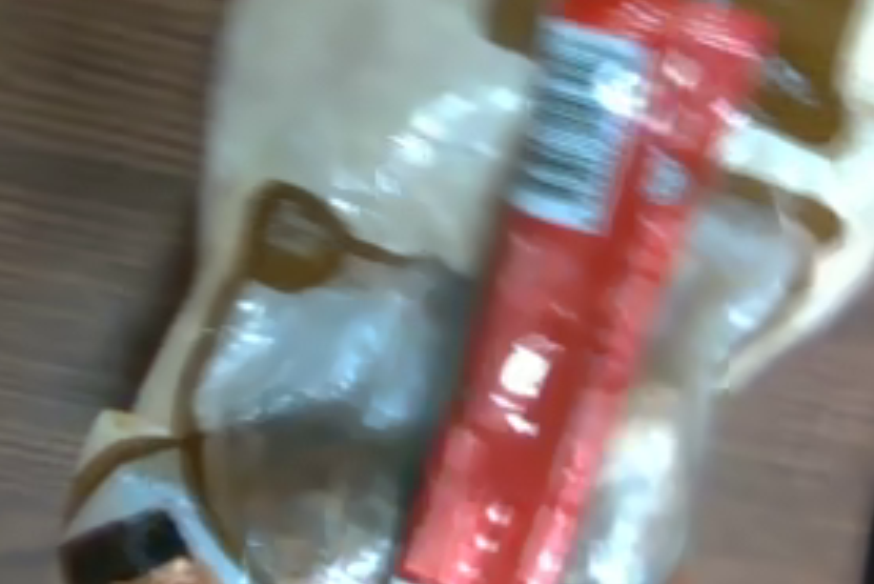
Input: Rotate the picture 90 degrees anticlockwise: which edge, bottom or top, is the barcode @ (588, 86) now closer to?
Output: top
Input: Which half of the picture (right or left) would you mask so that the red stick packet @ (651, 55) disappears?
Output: right
